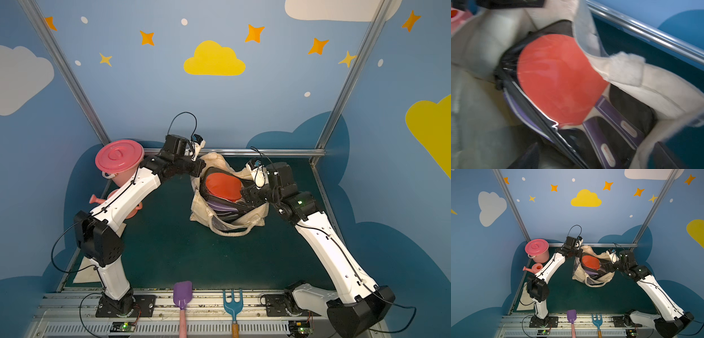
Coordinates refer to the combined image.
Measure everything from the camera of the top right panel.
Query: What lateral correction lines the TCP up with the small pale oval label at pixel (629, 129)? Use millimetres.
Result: right 65
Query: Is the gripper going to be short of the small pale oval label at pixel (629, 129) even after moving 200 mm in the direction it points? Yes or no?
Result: No
